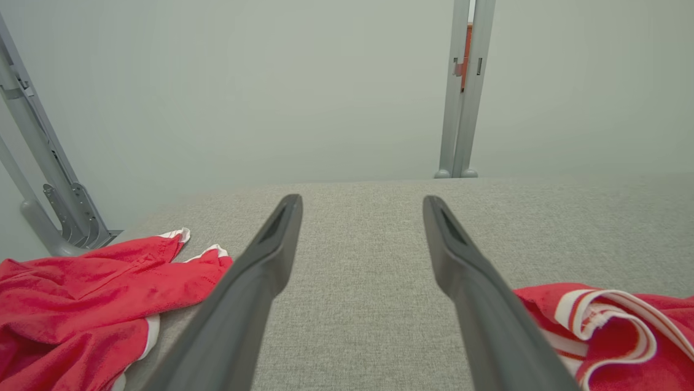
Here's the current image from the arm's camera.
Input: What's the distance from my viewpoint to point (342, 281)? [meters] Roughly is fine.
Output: About 0.27 m
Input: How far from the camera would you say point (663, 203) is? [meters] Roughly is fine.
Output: About 0.35 m
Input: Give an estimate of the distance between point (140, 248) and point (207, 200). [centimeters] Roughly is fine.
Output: About 12 cm
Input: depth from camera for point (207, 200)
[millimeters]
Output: About 429 mm
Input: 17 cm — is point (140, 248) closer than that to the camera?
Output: No
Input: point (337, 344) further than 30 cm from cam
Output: No
